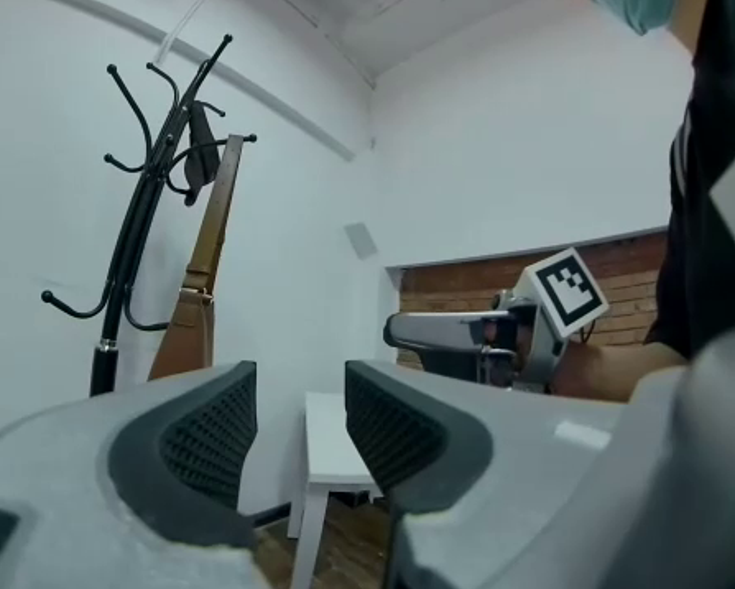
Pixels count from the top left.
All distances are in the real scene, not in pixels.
Q: Please compute the straight-line distance between the spot at 309,313 and the spot at 448,260. Tell me briefly.
A: That's roughly 75.9 cm.
Q: is the camera less than 200 cm away from the spot at 507,81
Return a boolean.
A: true
Q: Depth check: which is nearer the camera, the spot at 448,260 or the spot at 272,162? Tell me briefly.
A: The spot at 272,162 is nearer the lens.
Q: The spot at 76,224 vs the spot at 309,313: is the first one nearer the camera? Return a boolean.
A: true
